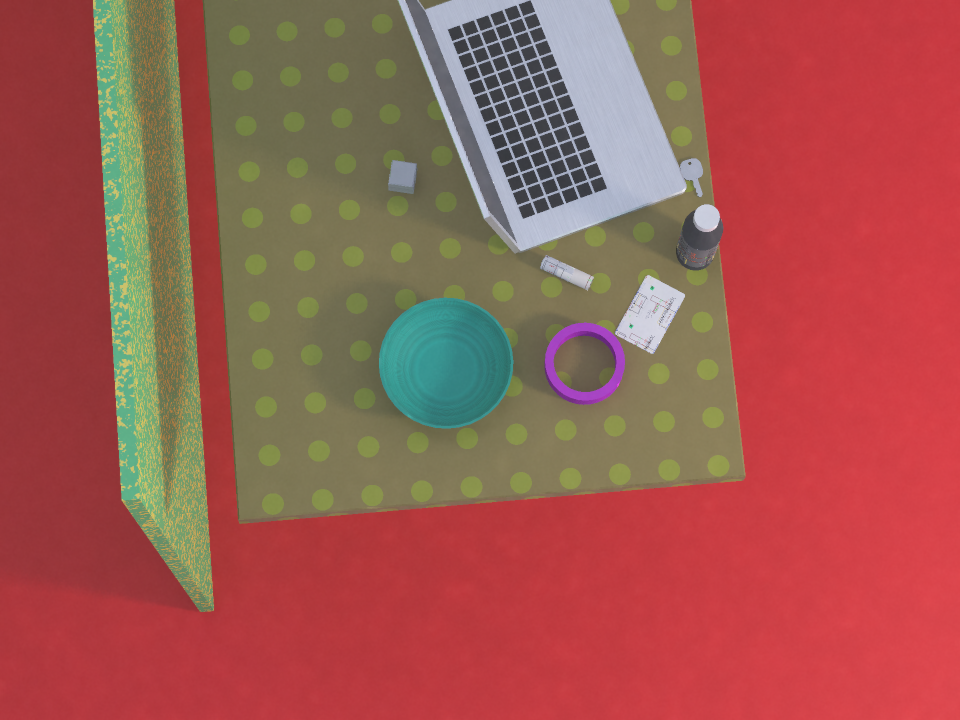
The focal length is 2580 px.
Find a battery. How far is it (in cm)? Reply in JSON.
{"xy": [566, 272], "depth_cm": 314.9}
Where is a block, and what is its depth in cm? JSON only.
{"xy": [402, 177], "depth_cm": 316.1}
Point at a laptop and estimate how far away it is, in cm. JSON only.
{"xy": [545, 113], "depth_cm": 320.2}
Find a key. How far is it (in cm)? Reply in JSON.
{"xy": [692, 173], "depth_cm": 319.5}
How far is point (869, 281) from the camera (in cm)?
386.4
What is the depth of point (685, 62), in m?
3.232
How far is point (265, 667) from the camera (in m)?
3.722
